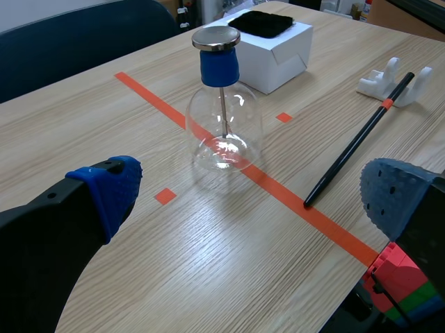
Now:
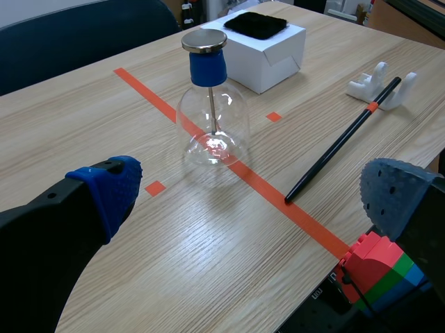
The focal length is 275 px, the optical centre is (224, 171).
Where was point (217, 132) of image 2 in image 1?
[228, 135]
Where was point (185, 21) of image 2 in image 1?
[181, 25]
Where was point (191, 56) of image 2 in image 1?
[202, 54]
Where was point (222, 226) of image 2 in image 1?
[239, 234]
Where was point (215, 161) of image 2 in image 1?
[227, 165]
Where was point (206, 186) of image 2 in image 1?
[219, 192]
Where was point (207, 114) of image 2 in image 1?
[219, 116]
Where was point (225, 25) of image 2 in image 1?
[229, 24]
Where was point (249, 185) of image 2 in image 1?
[264, 190]
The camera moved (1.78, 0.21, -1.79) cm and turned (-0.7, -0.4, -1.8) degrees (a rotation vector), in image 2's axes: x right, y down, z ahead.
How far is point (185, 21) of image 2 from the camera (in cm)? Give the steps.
In image 1: (181, 25)
Lens distortion: small
Corrected for the turn = (181, 25) rotated by (0.7, 0.4, 1.8) degrees = (187, 20)
Shift in x = 187 - 185 = 2 px, too small to triangulate
Depth by eye ≈ 199.0 cm
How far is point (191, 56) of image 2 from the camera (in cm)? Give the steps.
In image 1: (202, 54)
Lens distortion: small
Corrected for the turn = (202, 54) rotated by (0.7, 0.4, 1.8) degrees = (208, 49)
Shift in x = 208 - 191 = 17 px
Pixels from centre = 208 - 224 = -16 px
Depth = (focal length × move right - pixels from centre × move ahead) / shift = (275 × 1.78 - (-16) × (-1.79)) / 17 = (489.5 - 28.64) / 17 = 460.86 / 17 = 27.1 cm
